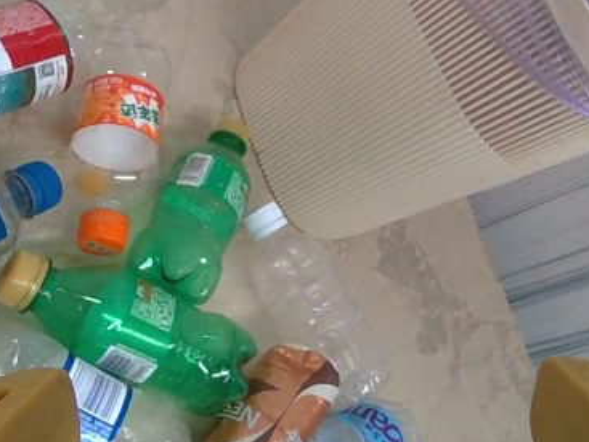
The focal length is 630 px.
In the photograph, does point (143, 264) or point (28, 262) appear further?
point (143, 264)

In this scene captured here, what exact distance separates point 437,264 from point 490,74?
0.345m

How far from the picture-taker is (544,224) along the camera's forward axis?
2.710 ft

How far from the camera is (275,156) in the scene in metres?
0.542

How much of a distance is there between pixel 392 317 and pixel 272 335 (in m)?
0.162

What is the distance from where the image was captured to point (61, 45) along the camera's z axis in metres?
0.373

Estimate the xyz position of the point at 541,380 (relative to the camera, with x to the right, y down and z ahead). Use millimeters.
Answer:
(36, 23, 93)

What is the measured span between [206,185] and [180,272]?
0.067 metres

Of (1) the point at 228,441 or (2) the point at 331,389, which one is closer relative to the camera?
(1) the point at 228,441

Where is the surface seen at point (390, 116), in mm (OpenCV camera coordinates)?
(71, -77, 455)

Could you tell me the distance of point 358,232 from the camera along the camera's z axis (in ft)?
1.934

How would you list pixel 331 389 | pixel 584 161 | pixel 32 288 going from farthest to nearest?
pixel 584 161 > pixel 331 389 > pixel 32 288

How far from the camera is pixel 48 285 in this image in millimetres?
349

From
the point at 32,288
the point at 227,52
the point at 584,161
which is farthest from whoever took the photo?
the point at 584,161

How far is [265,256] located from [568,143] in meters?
0.233

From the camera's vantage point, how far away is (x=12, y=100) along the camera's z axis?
1.194ft

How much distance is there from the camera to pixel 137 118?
0.406 meters

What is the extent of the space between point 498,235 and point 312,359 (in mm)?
512

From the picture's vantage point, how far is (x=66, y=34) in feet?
1.231

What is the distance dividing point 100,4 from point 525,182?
0.595 meters

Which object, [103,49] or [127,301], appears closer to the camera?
[127,301]

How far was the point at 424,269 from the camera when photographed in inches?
27.10

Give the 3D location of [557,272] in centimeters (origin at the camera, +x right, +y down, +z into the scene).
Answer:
(34.2, 6.6, 81.9)
